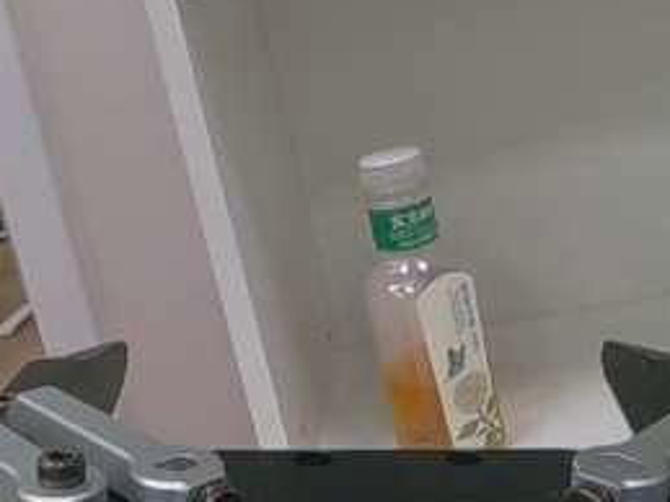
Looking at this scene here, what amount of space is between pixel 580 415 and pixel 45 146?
1.526 feet

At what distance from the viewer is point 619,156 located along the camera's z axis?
2.586ft

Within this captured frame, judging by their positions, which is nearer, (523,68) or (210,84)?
(210,84)

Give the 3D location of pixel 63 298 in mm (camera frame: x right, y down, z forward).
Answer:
(-230, 39, 869)

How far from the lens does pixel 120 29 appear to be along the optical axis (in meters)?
0.80

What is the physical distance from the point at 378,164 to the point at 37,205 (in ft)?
1.23

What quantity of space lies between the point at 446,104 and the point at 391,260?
0.701 ft

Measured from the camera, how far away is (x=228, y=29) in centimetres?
66.5

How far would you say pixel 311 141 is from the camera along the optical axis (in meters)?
0.81

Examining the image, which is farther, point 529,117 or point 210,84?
point 529,117

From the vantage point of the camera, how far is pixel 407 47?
30.56 inches

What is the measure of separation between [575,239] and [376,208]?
0.27 metres

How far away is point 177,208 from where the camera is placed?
0.83m

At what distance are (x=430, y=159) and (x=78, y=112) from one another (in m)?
0.29

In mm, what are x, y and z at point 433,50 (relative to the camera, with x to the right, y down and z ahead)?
(75, -154, 775)

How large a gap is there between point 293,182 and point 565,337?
237mm

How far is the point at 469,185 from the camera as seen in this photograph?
807mm

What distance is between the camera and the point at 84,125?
822 mm

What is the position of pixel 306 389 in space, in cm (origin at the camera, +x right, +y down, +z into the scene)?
(-2.0, 9.3, 71.2)

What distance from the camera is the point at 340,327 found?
853 mm
